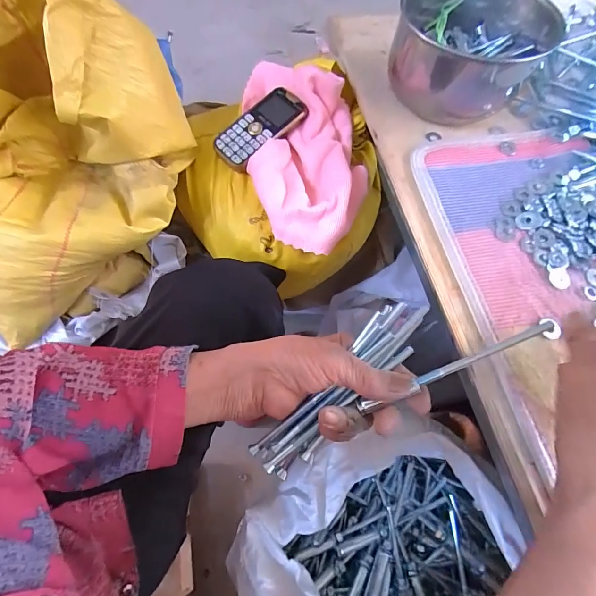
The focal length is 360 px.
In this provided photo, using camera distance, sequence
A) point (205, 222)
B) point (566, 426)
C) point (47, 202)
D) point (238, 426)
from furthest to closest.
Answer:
point (238, 426) → point (205, 222) → point (47, 202) → point (566, 426)

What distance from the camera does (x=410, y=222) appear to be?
1.314 feet

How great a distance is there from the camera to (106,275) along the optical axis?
50.6 cm

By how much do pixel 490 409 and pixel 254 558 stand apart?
27.4 centimetres

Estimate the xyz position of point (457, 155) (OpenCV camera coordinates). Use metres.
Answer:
(0.174, -0.160, 0.420)

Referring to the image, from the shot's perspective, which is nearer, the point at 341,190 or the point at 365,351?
the point at 365,351

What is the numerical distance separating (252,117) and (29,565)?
0.485 metres

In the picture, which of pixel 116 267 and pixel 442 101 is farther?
pixel 116 267

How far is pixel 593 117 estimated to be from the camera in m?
0.458

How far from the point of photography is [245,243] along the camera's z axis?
46.9 centimetres

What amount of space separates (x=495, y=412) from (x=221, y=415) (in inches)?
8.73

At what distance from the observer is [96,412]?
11.03 inches

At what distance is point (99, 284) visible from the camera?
1.652 feet

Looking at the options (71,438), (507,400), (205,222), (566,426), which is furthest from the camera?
(205,222)

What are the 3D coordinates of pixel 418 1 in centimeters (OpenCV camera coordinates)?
(13.9, -35.1, 43.5)

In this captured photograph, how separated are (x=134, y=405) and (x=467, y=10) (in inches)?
22.77

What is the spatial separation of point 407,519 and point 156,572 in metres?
0.286

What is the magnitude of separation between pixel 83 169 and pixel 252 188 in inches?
9.04

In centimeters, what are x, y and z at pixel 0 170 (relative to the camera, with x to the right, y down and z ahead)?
(-34.0, -14.6, 37.9)

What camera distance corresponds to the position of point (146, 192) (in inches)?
16.11

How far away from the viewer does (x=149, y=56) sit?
1.214 ft

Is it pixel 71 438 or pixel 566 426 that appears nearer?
pixel 566 426

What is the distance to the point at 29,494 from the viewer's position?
25.5cm
